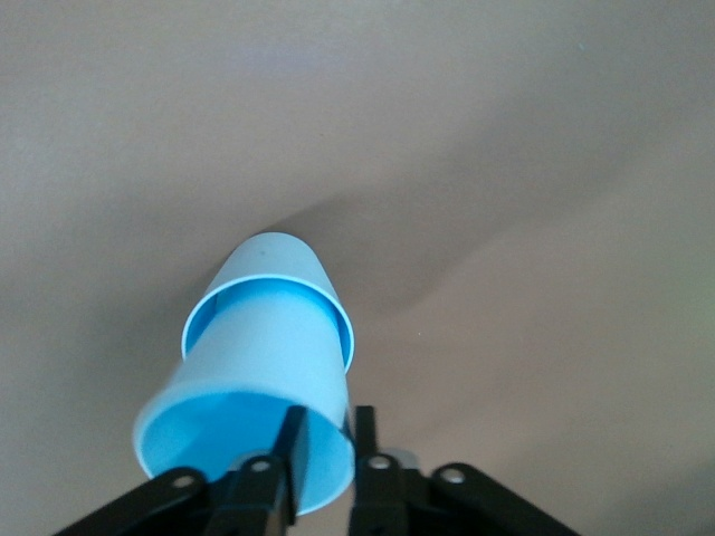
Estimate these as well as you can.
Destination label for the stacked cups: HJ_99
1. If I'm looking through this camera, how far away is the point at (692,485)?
The distance from the camera to the point at (692,485) is 414 mm.
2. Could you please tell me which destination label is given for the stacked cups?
HJ_99
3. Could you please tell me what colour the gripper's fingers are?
Black
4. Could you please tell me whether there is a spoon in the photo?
No, there is no spoon in view.
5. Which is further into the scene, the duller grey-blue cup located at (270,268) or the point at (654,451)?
Between the duller grey-blue cup located at (270,268) and the point at (654,451), the more distant from the lens is the point at (654,451).
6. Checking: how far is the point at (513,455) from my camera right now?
From the lens, the point at (513,455) is about 361 mm away.
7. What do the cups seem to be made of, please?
They seem to be made of plastic.
